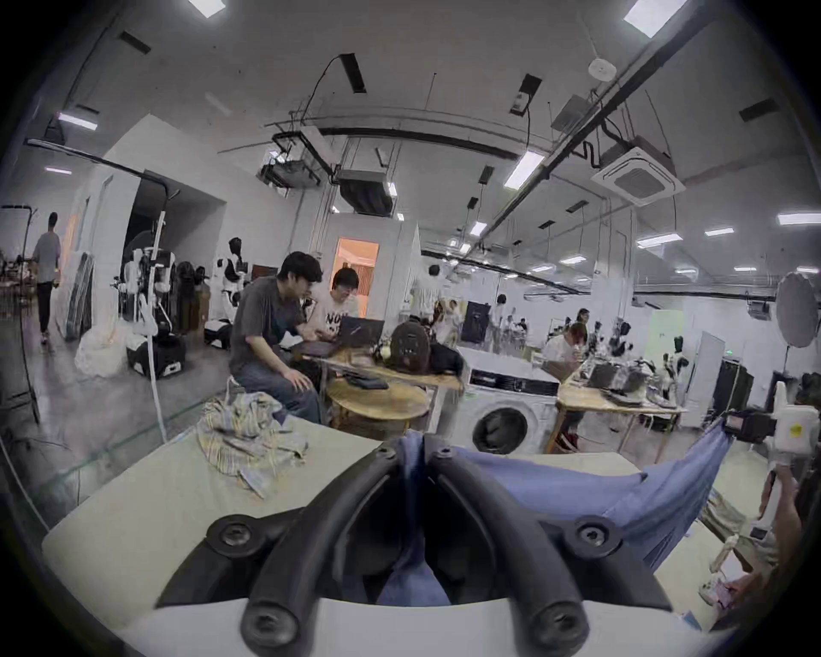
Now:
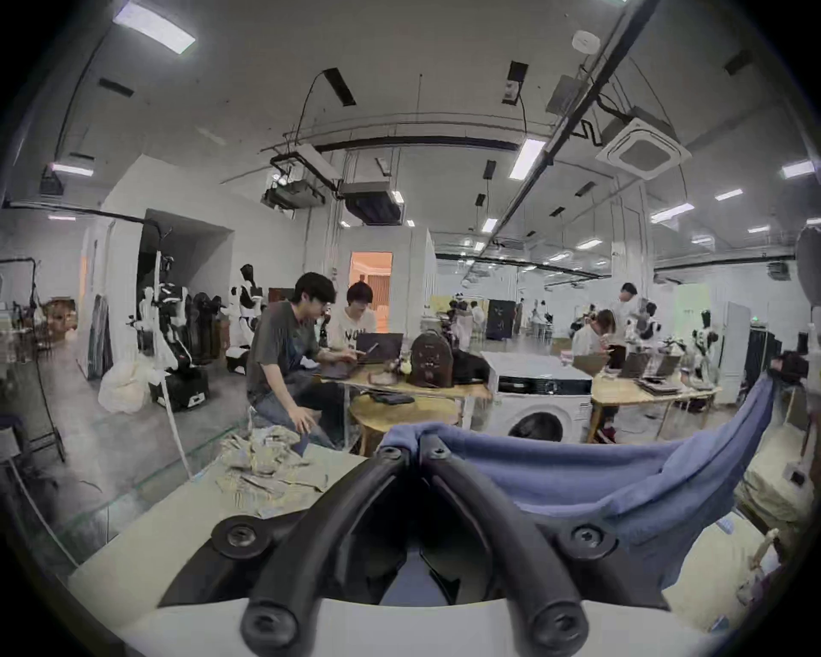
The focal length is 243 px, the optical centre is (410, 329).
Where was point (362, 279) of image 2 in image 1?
[346, 266]
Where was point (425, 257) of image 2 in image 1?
[410, 252]
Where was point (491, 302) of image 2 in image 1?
[470, 304]
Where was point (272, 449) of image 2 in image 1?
[256, 414]
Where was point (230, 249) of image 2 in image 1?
[220, 220]
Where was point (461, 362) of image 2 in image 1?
[437, 353]
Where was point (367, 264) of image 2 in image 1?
[352, 252]
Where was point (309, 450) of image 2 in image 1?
[289, 420]
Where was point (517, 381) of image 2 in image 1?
[488, 376]
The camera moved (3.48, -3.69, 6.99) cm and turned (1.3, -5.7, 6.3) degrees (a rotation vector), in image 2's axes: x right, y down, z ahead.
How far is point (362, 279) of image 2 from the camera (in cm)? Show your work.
Match in image 1: (346, 266)
Lens distortion: small
Corrected for the turn = (346, 266) rotated by (-1.3, 5.7, -6.3) degrees = (365, 279)
Disparity in x = 365 - 362 = 3 px, too small to triangulate
Depth by eye ~ 614.9 cm
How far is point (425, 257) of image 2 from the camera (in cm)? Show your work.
Match in image 1: (410, 252)
Lens distortion: small
Corrected for the turn = (410, 252) rotated by (-1.3, 5.7, -6.3) degrees = (426, 257)
Disparity in x = 426 - 425 = 1 px, too small to triangulate
Depth by eye ~ 608.3 cm
